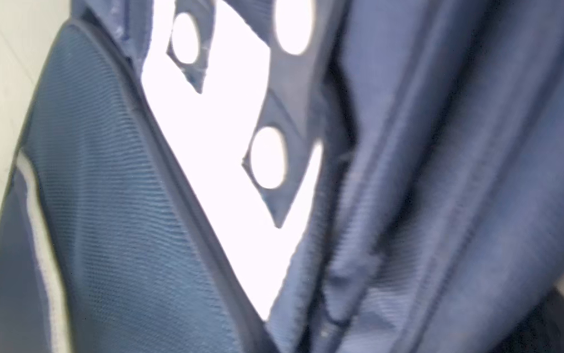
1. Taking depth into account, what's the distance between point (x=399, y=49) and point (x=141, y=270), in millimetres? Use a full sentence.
As the crow flies, point (x=399, y=49) to point (x=141, y=270) is 133 mm.
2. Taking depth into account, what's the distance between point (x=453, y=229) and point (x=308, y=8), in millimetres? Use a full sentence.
As the crow flies, point (x=453, y=229) to point (x=308, y=8) is 48 mm.
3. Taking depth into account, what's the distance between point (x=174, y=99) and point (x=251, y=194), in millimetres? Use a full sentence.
As the crow flies, point (x=174, y=99) to point (x=251, y=194) is 53 mm.
